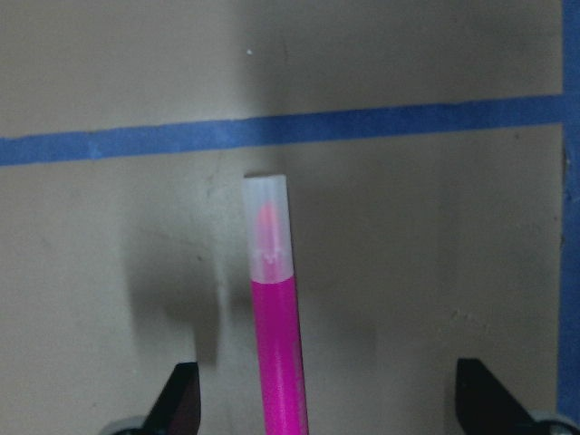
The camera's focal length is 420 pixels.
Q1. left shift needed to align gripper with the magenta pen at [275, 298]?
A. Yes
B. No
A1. A.

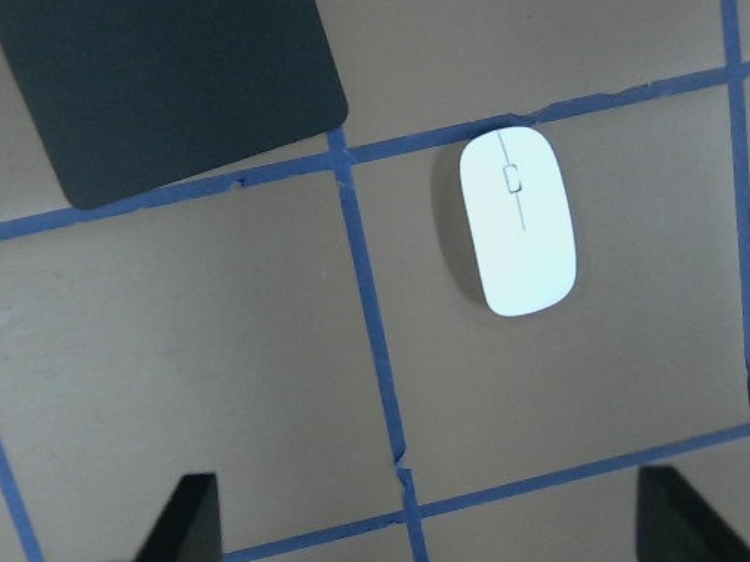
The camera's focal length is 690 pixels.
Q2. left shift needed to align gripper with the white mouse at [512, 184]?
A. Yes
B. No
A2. B.

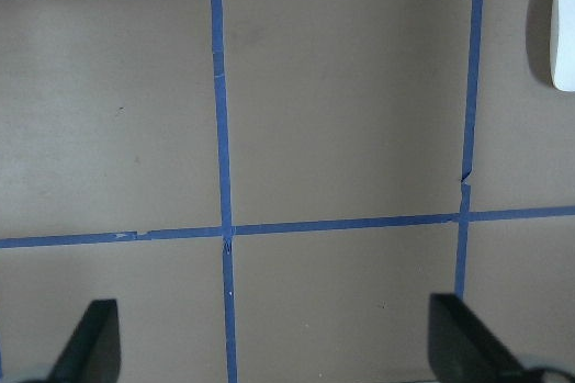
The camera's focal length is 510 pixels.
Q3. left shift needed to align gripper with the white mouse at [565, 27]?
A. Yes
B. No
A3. B.

